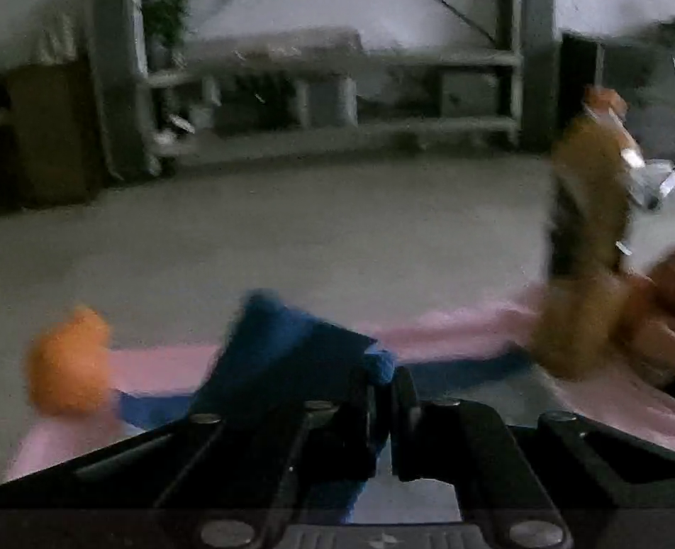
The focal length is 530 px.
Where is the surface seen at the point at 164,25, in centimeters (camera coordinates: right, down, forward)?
(-77.2, -106.0, 200.8)

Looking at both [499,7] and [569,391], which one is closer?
[569,391]

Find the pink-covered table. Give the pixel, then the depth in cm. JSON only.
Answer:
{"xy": [452, 330], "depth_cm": 58.6}

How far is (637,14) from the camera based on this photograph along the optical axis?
2121 mm

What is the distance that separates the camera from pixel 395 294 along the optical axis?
1.430 metres

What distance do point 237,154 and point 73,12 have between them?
106.1 centimetres

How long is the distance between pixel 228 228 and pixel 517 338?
1.405 meters

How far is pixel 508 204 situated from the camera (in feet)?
6.161

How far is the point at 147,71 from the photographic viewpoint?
2.029 metres

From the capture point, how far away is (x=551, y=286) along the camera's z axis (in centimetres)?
48.0

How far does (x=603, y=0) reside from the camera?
2086 millimetres

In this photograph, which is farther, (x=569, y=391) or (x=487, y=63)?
(x=487, y=63)

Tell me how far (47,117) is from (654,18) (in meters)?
2.956

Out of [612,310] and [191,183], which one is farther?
[191,183]

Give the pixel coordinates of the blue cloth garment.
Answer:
(289, 358)

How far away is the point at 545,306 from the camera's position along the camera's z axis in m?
0.495

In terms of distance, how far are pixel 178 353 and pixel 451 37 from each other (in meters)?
2.125

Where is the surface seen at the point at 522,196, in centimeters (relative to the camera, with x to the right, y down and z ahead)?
(71.7, -30.3, 193.6)

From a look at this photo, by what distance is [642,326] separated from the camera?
1.572ft
